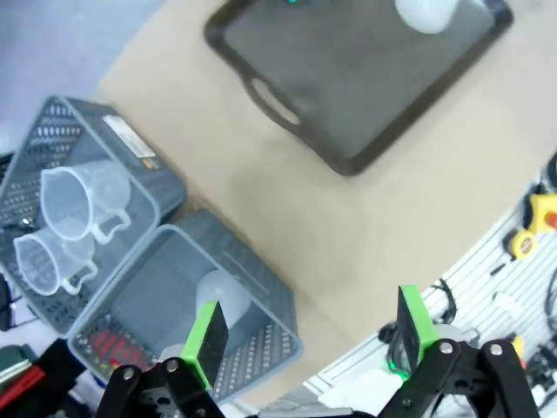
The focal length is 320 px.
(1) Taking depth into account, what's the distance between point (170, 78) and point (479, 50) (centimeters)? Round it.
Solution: 44
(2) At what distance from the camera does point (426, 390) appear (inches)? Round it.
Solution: 3
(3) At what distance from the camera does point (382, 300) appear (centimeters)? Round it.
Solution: 47
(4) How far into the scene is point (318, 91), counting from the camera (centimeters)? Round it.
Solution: 39
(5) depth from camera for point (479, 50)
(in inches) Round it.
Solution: 13
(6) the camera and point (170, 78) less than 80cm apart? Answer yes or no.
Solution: yes
